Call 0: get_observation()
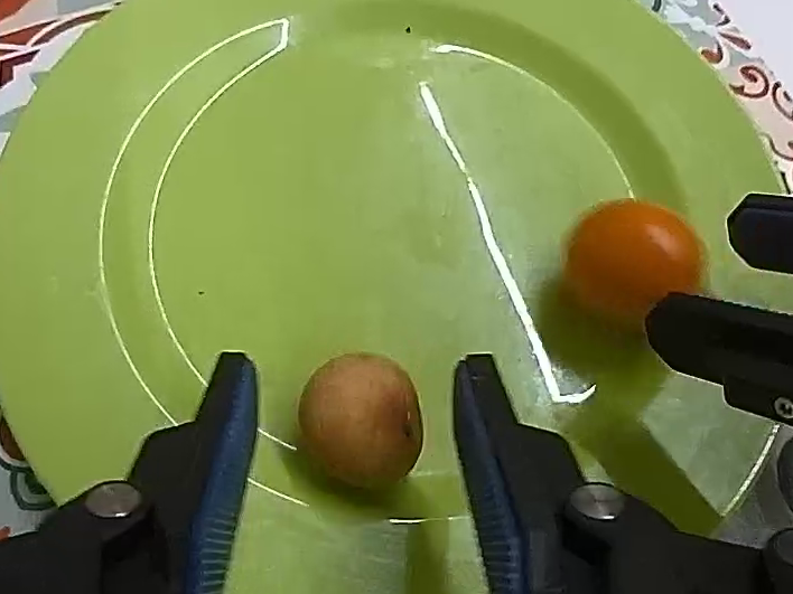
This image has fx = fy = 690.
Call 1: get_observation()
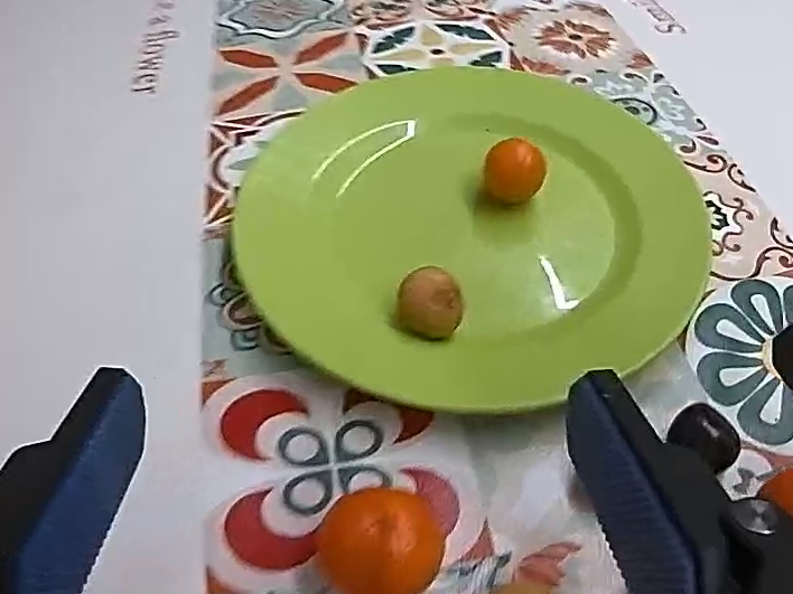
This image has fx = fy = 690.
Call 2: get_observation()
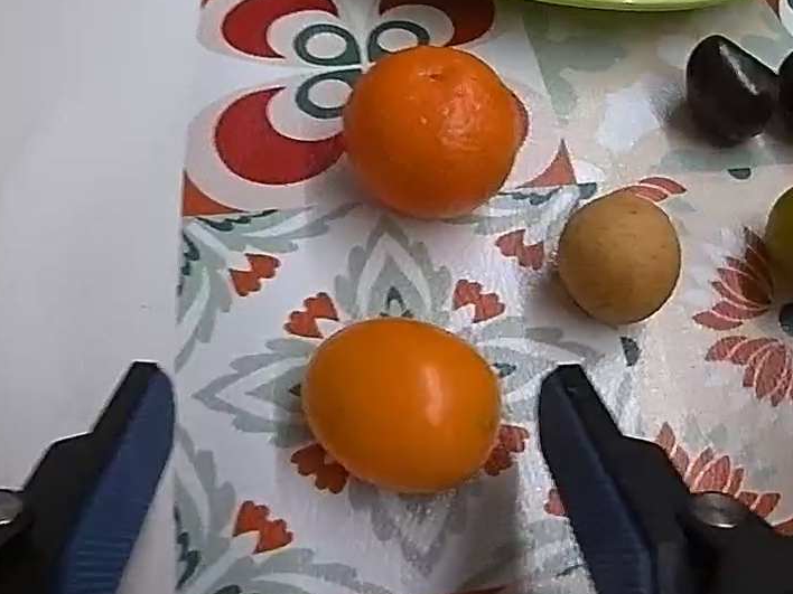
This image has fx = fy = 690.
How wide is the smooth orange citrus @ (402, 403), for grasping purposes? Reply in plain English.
Probably around 3.7 cm.
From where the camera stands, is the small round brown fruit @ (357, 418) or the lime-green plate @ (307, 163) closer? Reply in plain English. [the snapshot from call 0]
the small round brown fruit
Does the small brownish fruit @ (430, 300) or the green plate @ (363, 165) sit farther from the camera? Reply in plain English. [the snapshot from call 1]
The green plate is farther.
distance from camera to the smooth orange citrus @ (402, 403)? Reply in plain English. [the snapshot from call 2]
Depth: 11.4 cm.
